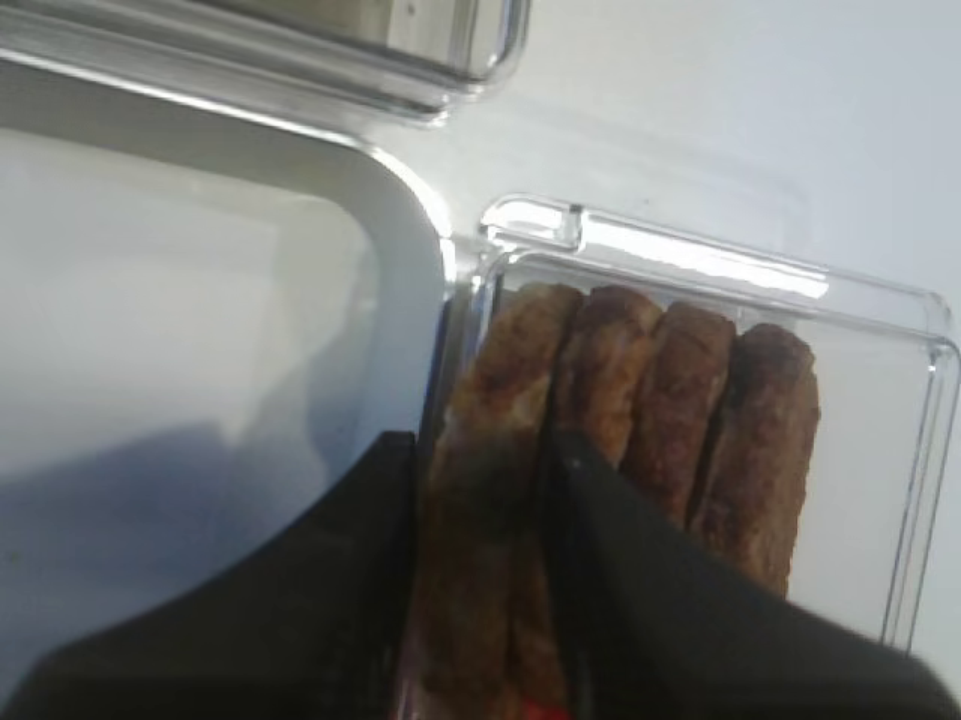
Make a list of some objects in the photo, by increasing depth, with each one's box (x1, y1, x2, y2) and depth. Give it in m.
- clear plastic container: [0, 0, 530, 130]; 0.115 m
- clear plastic container: [458, 196, 961, 648]; 0.255 m

